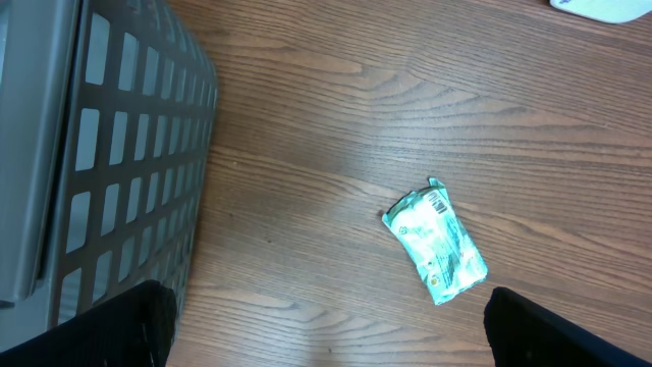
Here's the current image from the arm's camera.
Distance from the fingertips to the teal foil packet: 28 centimeters.
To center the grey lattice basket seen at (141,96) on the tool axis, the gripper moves 10 centimeters left and 4 centimeters up.
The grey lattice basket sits 17 centimeters from the camera.
